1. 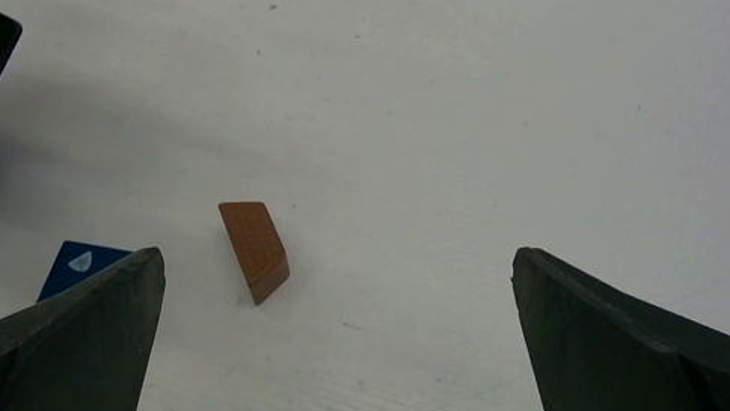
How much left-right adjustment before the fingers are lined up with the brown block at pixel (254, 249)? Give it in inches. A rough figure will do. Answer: Probably 2 inches left.
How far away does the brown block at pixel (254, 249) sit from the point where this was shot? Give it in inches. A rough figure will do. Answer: Roughly 12 inches.
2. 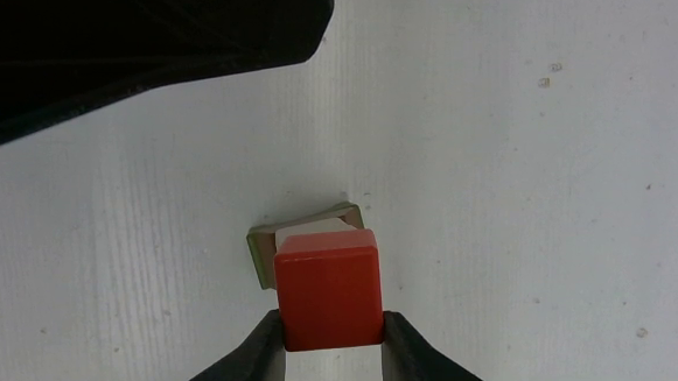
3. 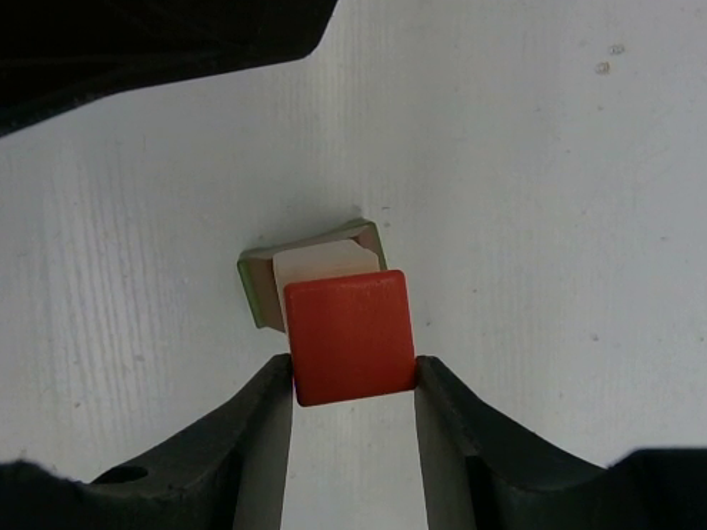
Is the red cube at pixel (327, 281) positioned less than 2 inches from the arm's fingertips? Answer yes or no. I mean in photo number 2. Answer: yes
